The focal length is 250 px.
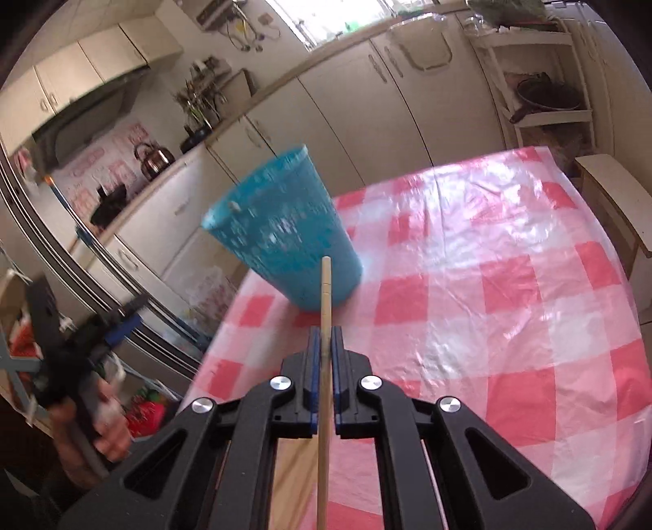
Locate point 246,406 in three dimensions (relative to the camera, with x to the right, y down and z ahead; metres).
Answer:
(-0.025, 0.041, 0.067)

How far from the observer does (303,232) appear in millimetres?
226

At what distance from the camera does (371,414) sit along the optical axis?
72 mm

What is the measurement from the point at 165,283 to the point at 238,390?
105.8 centimetres

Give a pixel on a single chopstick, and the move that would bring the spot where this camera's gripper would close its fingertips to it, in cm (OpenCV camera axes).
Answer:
(326,285), offset (-0.1, -2.9, 2.4)

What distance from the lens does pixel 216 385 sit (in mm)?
295

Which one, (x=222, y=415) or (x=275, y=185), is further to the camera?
(x=275, y=185)

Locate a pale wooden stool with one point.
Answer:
[611,196]

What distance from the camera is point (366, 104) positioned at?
2.917 ft

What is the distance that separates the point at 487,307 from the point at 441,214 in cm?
15.2

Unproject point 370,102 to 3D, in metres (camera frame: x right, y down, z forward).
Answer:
(0.188, -0.728, 0.877)

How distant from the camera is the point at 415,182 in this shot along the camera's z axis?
371 mm

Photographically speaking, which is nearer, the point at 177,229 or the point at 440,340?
the point at 440,340

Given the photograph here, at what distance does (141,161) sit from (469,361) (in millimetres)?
1837

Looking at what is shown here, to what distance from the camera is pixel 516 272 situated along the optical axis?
7.22 inches

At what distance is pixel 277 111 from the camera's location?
1.032 metres

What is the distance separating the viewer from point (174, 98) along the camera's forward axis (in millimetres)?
1408

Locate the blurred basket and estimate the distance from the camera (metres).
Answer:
[281, 228], 0.214 metres

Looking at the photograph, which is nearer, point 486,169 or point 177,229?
point 486,169

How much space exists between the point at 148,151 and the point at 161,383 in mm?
1469
